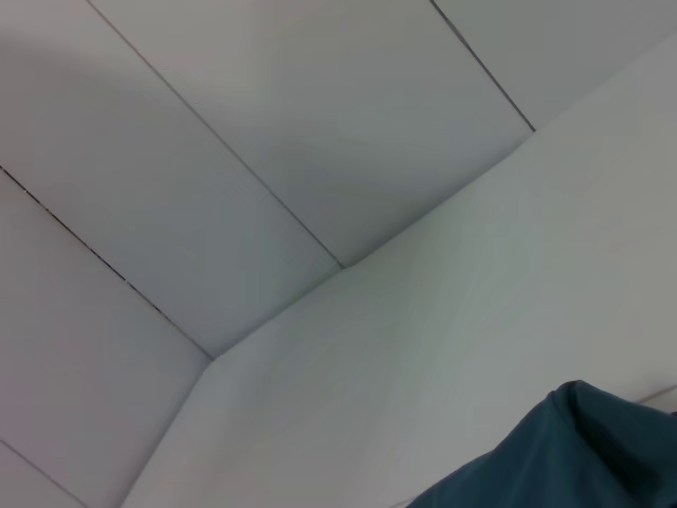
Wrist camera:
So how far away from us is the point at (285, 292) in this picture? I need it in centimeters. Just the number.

116.1

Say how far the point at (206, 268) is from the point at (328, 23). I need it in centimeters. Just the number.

50.3

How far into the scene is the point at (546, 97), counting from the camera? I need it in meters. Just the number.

0.875

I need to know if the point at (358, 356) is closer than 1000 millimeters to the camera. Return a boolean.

True

